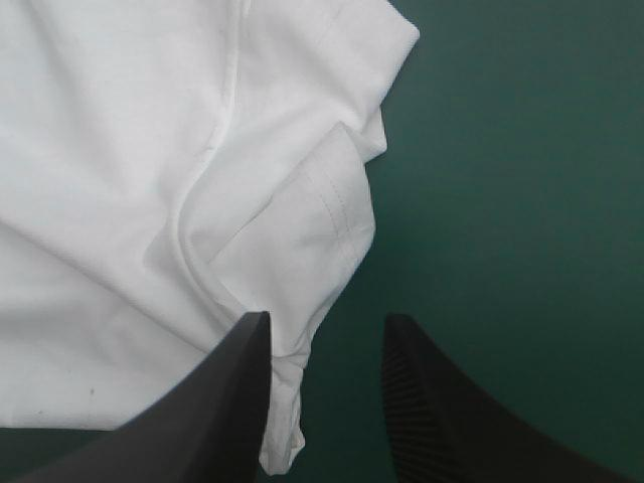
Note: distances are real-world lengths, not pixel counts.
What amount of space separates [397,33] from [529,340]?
15.1 cm

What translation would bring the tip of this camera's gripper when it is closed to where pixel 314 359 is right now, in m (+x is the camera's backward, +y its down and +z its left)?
(-0.114, 0.035, 0.004)

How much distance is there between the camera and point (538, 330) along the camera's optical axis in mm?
231

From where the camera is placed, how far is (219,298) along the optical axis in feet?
0.722

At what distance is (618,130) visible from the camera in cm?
22.3

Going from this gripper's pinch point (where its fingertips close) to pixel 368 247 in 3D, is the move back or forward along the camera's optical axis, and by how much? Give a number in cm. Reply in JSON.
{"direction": "forward", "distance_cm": 9.7}

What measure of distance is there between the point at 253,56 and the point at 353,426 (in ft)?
0.580

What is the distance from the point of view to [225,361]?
3.65 inches

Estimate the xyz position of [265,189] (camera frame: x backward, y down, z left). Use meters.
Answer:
(-0.224, -0.013, 0.025)

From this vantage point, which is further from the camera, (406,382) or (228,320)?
(228,320)

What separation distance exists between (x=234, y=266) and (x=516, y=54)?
0.156 m

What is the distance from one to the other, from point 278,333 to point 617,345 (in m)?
0.155

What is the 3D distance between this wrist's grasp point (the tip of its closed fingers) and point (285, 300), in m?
0.092

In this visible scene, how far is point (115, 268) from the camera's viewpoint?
8.26 inches

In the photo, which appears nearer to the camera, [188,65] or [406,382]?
[406,382]

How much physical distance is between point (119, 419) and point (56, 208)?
102mm

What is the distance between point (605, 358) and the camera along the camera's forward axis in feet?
0.758

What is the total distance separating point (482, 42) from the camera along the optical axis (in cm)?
22.2

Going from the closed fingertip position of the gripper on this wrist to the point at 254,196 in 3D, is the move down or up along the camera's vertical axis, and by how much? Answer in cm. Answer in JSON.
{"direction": "up", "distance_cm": 4.2}

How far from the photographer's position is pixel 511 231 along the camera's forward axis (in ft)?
0.748

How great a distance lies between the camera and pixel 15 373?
0.234 m

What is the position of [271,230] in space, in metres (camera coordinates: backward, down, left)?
(-0.211, 0.005, 0.021)

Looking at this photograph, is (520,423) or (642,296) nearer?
(520,423)

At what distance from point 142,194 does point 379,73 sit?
0.115 metres

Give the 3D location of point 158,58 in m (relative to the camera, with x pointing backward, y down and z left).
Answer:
(-0.218, -0.070, 0.071)
